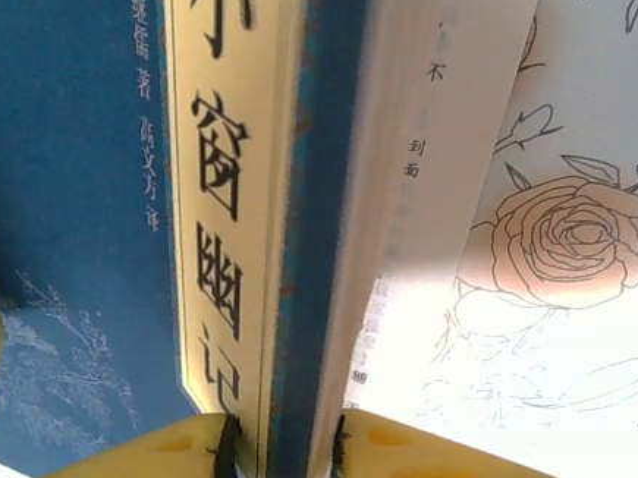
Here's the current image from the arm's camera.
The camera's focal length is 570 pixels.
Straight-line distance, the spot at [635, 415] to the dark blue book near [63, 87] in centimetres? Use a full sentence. The 3D distance between the spot at [635, 415] and the dark blue book near [63, 87] comes to 12.8 centimetres.
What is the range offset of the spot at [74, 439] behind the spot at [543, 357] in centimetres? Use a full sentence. The depth offset of the spot at [74, 439] relative to the spot at [543, 357] is 3.8 centimetres.
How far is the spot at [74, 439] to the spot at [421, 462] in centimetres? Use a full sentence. Measured in 3D, the distance from the spot at [74, 439] to the spot at [421, 462] is 11.7 centimetres.
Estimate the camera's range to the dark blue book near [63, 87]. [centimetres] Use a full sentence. The picture puts the dark blue book near [63, 87] at a depth of 10.6 centimetres.
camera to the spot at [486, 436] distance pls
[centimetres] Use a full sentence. Looking through the camera, the spot at [486, 436] is about 12.8 centimetres away.
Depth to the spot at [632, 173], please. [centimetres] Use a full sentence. The spot at [632, 173] appears at a camera distance of 9.8 centimetres.
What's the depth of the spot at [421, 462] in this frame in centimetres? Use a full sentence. In camera coordinates, the spot at [421, 462] has a depth of 7.4 centimetres.
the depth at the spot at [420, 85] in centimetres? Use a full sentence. Relative to the camera, the spot at [420, 85] sits at a depth of 10.1 centimetres.
